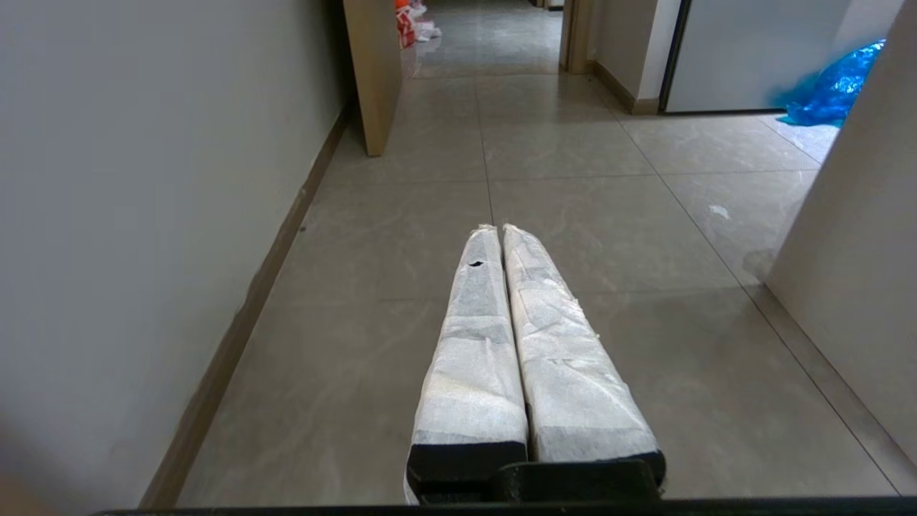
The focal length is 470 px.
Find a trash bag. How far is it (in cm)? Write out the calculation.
Pixel: (822, 106)
Edge pixels: (805, 125), (873, 43)
Size in the image = sqrt((873 - 805)^2 + (125 - 43)^2) = 107 px
Physical size: about 41.9 cm
Distance from the camera = focal length * physical size / size in the image = 470 * 41.9 / 107 = 184.0 cm
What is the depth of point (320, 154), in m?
1.70
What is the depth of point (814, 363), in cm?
98.7
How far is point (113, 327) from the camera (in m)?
0.69
